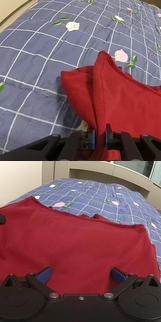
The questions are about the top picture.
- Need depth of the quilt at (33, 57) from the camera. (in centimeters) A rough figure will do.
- Roughly 25 centimeters
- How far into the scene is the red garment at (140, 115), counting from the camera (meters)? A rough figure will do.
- Roughly 0.22 meters
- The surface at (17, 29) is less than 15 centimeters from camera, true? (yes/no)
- No
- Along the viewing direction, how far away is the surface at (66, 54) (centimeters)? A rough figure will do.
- Roughly 28 centimeters
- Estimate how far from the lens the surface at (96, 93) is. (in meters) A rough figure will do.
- Roughly 0.17 meters
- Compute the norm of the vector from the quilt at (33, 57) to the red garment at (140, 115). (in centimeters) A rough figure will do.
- Roughly 26 centimeters
